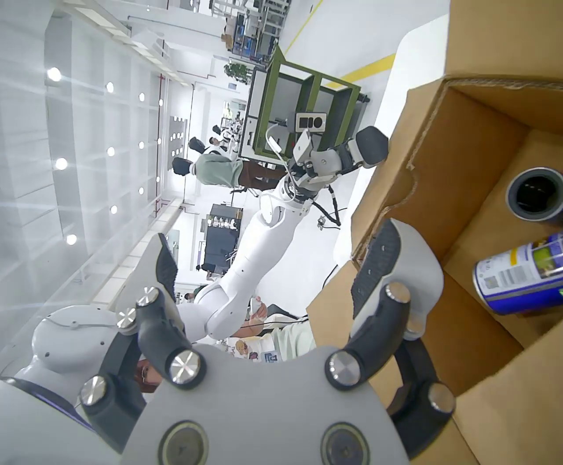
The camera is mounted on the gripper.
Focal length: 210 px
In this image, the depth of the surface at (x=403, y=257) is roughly 8 cm.
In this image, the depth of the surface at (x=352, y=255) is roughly 30 cm.
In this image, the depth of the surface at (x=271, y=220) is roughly 44 cm.
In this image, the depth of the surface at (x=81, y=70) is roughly 370 cm.
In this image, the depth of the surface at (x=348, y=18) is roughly 204 cm.
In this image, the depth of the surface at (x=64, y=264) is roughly 404 cm.
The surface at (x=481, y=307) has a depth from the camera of 24 cm.
